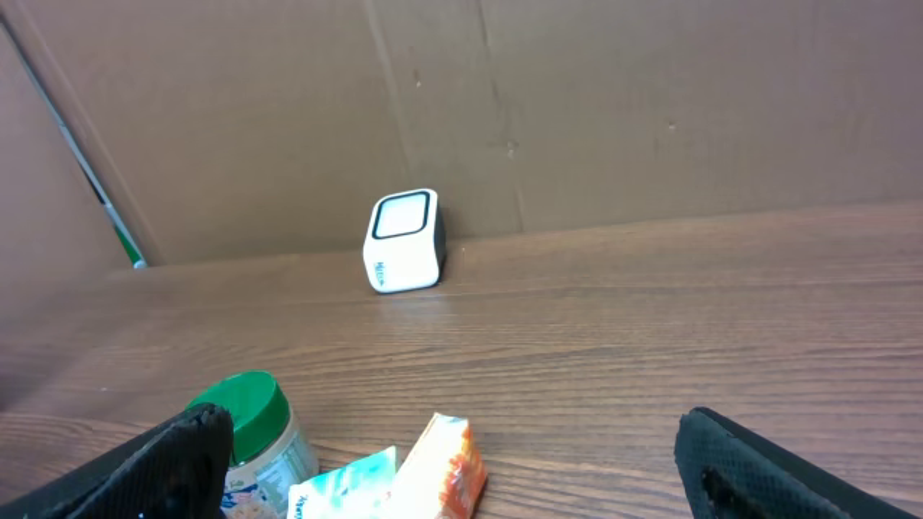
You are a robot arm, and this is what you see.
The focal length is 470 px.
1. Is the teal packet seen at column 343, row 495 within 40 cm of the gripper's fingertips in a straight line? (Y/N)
Y.
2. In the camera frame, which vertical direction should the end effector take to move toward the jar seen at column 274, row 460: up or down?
Down.
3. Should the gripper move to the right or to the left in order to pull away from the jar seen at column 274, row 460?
Right.
